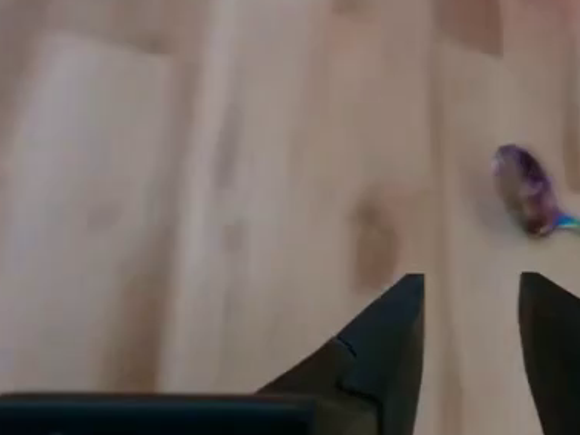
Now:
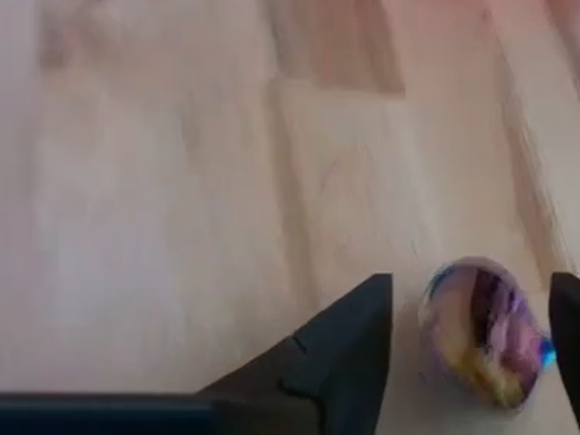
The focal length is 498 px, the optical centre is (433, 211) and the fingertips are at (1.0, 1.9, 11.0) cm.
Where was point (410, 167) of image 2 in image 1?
[499, 100]
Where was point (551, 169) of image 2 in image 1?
out of view
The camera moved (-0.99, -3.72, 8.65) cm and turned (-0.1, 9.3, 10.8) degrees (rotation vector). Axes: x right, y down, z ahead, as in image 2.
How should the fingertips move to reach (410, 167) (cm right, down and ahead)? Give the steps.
Same point in image 1: (499, 100)
Lens distortion: small
Corrected for the turn = (499, 100) rotated by (0.1, -9.3, -10.8) degrees = (396, 97)
Parallax in y = 97 - 167 = -70 px
Pixels from centre = 97 - 211 = -114 px
Depth = (focal length * move down - pixels from centre * move ahead) / parallax = (498 * (-3.72) - (-114) * 8.65) / (-70) = (-1852.56 - (-986.1)) / (-70) = -866.46 / (-70) = 12.4 cm
Right of the camera = (x - centre x) * depth / focal length = (410 - 433) * 12.4 / 498 = -0.6 cm
Down from the camera = (y - centre y) * depth / focal length = (167 - 211) * 12.4 / 498 = -1.1 cm
From the fingertips = (right, down, depth) - fingertips = (-0.6, -1.1, 12.4) - (1.0, 1.9, 11.0) = (-1.6, -3.0, 1.4) cm
Is that point where the fingertips would close? no
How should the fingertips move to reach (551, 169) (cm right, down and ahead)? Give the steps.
Same point in image 1: out of view, so can't triangulate
Depth ~ 15.8 cm
Right of the camera = (x - centre x) * depth / focal length = (551 - 433) * 15.8 / 498 = 3.7 cm
Down from the camera = (y - centre y) * depth / focal length = (169 - 211) * 15.8 / 498 = -1.3 cm
From the fingertips = (right, down, depth) - fingertips = (3.7, -1.3, 15.8) - (1.0, 1.9, 11.0) = (2.7, -3.2, 4.8) cm
Is that point where the fingertips would close? no
